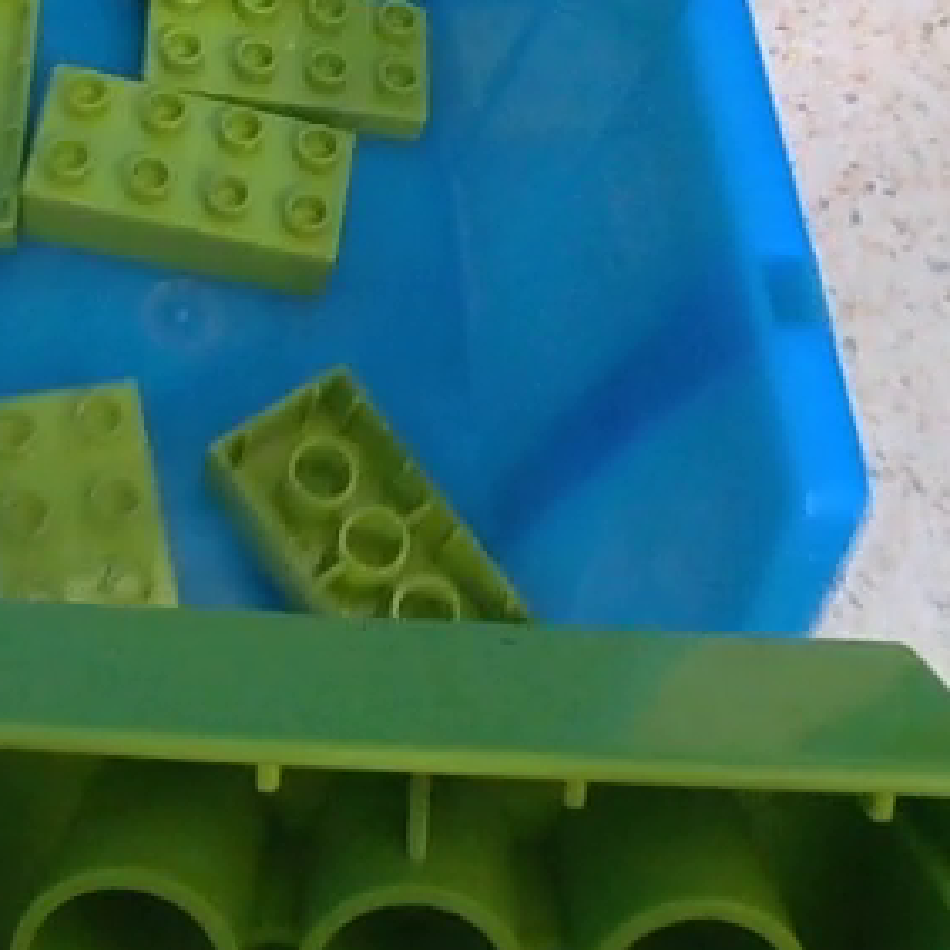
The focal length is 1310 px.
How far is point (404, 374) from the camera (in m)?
0.279
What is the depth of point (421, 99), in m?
0.297
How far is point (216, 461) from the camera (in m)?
0.246
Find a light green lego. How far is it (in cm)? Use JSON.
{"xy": [320, 55], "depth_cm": 29.1}
